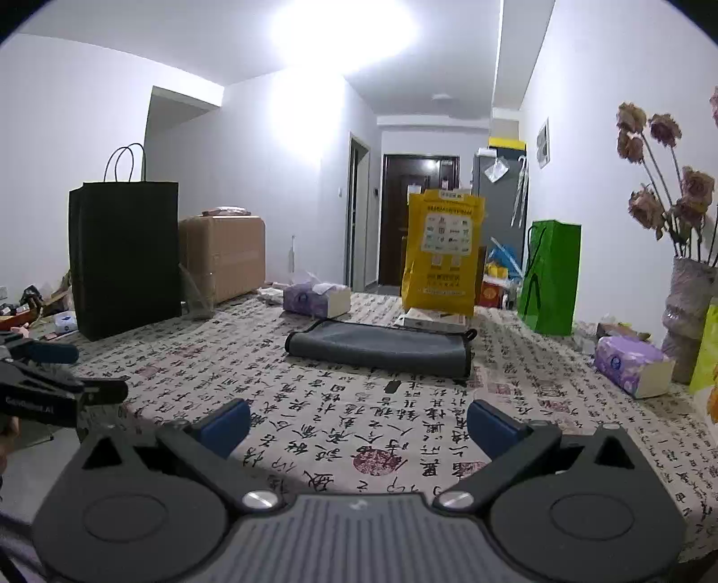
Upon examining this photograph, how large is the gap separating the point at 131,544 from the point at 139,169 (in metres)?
3.379

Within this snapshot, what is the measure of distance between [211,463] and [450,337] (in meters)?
0.584

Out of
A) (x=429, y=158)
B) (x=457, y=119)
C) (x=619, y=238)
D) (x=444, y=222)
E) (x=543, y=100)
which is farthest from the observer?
(x=429, y=158)

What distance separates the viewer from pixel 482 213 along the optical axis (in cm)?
76.2

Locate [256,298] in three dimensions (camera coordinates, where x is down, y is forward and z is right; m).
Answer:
(-0.070, 0.916, -0.297)

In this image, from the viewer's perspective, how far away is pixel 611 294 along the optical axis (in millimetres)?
1014

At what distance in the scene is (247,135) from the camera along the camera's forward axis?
121.09 inches

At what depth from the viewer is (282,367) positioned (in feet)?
1.617

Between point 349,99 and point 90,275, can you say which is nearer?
point 90,275

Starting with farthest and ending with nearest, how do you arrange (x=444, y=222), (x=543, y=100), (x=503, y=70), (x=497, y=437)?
(x=503, y=70) → (x=543, y=100) → (x=444, y=222) → (x=497, y=437)

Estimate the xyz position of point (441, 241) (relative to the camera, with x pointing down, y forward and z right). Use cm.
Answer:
(-19.0, 74.6, 18.8)

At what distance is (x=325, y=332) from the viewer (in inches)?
23.96

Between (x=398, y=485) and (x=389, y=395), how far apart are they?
0.559ft

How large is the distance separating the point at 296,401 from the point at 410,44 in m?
3.294

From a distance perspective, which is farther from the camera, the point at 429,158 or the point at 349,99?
the point at 429,158

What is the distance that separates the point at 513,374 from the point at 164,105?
4.224 meters

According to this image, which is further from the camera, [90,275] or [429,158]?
[429,158]

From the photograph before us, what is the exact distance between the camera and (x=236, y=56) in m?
2.382

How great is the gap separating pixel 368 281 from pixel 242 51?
3.637m

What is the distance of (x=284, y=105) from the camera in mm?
2910

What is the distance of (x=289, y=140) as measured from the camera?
2987mm

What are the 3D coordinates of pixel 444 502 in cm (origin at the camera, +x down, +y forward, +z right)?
(3.4, 5.6, 1.6)

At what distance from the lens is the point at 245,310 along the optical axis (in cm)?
80.1
